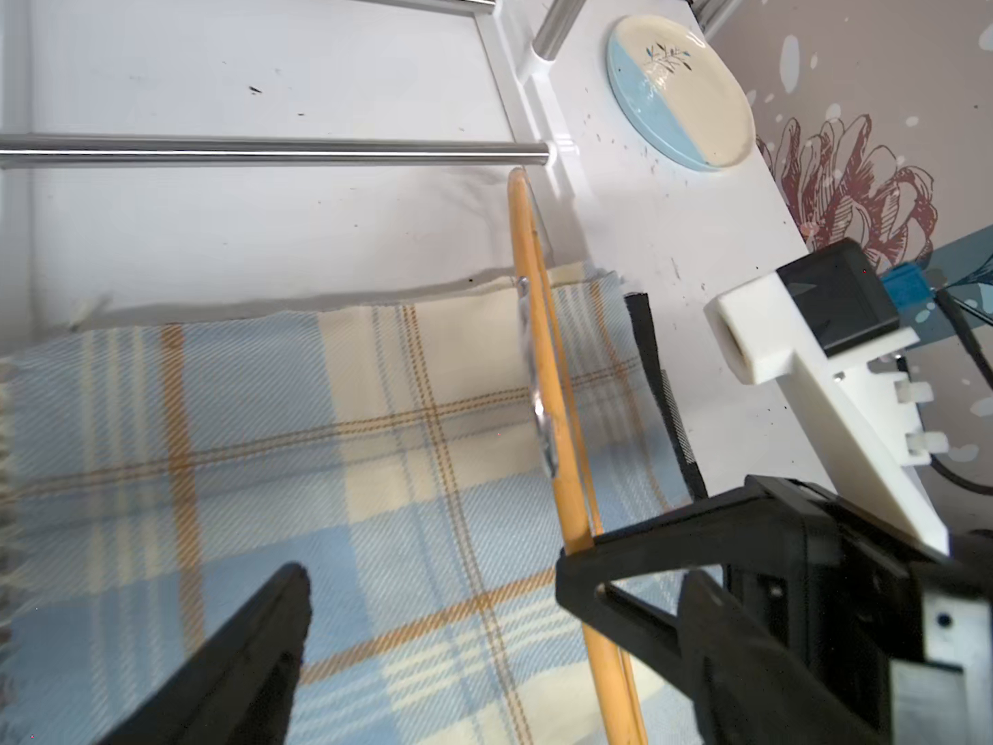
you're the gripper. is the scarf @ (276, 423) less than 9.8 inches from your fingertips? yes
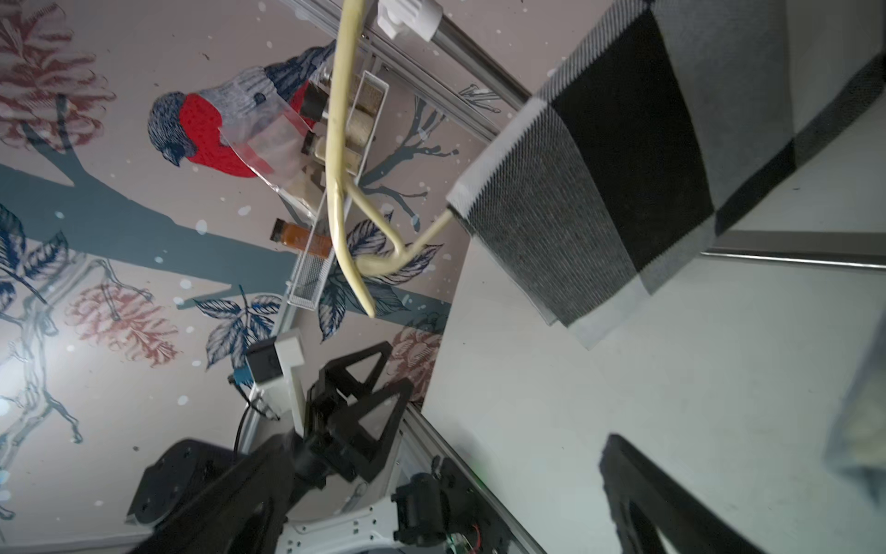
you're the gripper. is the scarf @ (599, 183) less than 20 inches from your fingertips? yes
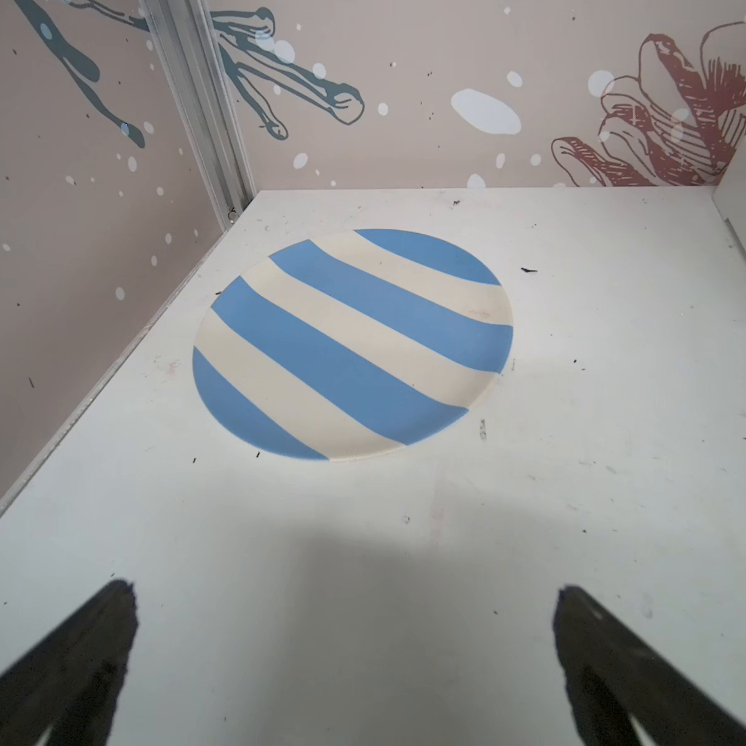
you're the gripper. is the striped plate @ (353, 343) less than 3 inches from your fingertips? no
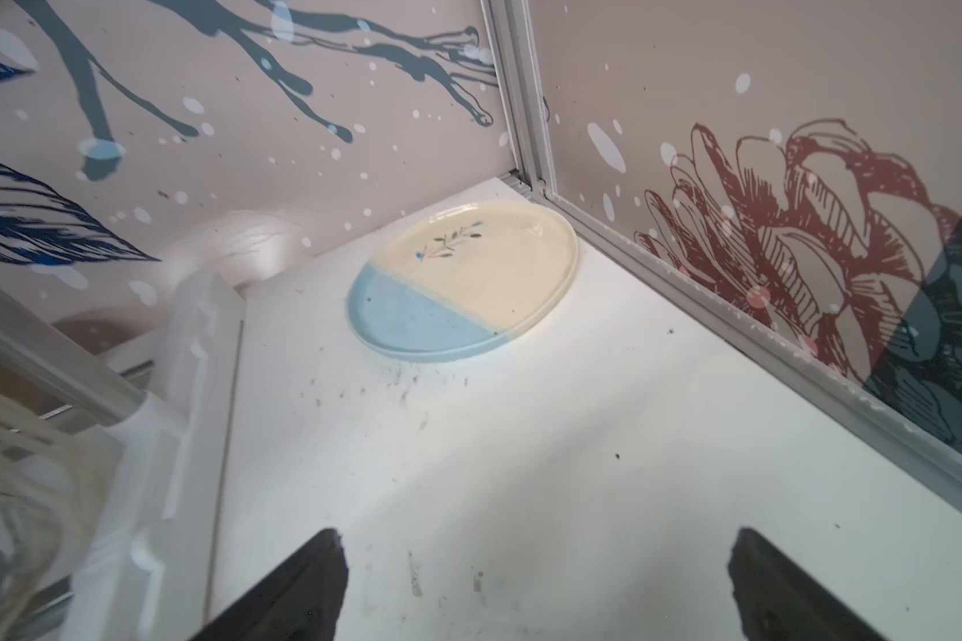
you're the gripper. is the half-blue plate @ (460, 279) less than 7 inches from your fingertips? no
